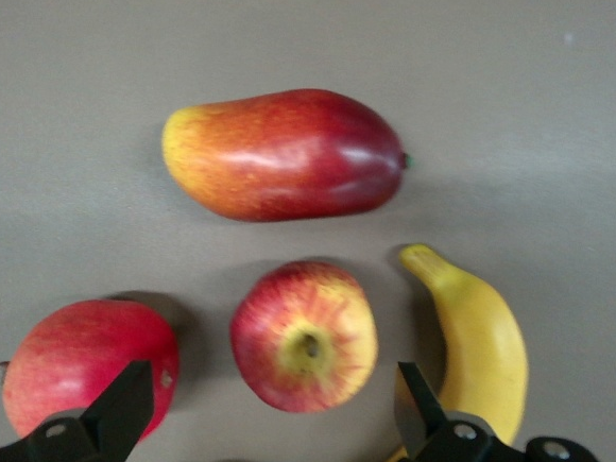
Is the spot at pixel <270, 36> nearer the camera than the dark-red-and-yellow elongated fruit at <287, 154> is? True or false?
false

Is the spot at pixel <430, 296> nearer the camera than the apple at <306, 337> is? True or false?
false

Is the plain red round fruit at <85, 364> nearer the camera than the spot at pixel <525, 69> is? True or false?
true

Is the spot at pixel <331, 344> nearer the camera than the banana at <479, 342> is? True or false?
true

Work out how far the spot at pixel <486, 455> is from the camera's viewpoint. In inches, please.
3.9 in

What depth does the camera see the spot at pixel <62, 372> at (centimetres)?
17.5 cm

